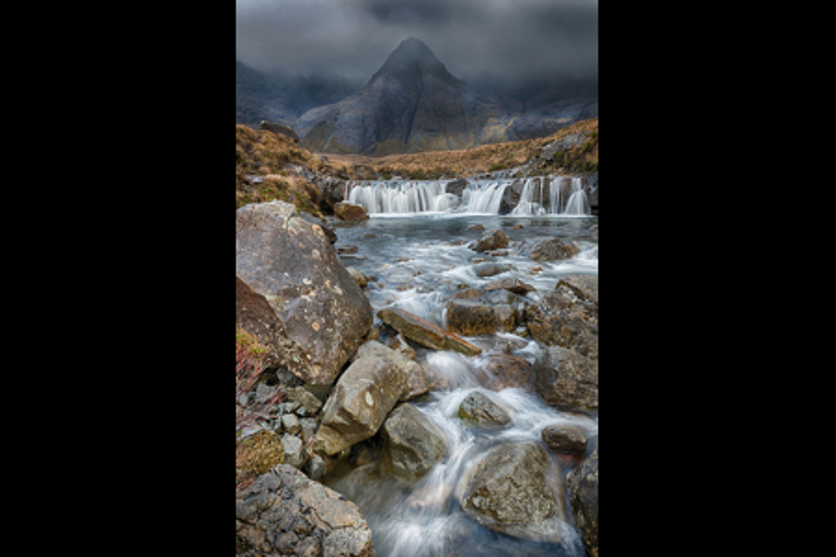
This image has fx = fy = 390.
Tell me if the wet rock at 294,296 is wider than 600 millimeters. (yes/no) yes
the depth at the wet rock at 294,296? 2915 millimeters
